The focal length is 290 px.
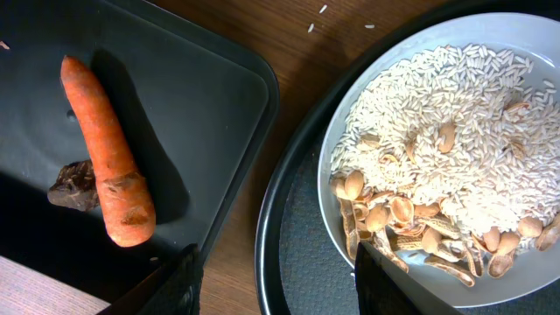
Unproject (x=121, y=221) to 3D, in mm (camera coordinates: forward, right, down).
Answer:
(190, -107, 43)

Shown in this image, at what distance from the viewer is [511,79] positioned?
6.99 inches

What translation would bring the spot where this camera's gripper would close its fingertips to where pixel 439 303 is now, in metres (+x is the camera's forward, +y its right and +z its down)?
(-0.037, 0.034, -0.004)

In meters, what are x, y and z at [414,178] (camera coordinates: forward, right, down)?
(0.190, 0.090, 0.014)

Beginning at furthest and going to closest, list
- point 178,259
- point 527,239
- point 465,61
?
point 527,239 → point 465,61 → point 178,259

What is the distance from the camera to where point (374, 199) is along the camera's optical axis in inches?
7.65

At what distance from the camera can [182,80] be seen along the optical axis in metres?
0.195

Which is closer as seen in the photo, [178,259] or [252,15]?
[178,259]

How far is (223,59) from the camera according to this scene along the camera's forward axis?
0.190 metres

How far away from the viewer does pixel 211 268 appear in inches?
8.94

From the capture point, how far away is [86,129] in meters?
0.185

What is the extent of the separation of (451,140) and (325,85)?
3.48 inches

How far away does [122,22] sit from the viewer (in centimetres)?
18.9

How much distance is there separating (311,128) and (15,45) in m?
0.213

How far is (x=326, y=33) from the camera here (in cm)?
18.4

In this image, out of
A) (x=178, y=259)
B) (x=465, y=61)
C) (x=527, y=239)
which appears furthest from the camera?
(x=527, y=239)

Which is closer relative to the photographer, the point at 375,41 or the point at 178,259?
the point at 178,259

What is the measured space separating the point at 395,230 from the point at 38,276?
29.5cm

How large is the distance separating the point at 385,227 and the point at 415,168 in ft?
0.153

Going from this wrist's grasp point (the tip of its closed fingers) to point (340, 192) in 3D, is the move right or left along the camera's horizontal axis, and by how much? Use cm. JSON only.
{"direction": "right", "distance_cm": 4.3}

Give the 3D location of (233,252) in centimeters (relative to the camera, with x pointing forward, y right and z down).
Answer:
(22.3, -3.7, 7.4)

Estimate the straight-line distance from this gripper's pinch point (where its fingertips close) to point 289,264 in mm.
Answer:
131

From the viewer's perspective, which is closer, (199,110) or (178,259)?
(178,259)

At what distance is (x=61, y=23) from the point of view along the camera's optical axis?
0.191m

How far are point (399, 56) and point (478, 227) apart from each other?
0.422ft

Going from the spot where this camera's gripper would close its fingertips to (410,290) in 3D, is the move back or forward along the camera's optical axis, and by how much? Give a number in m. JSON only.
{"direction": "back", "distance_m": 0.032}

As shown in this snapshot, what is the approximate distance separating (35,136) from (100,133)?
0.067m
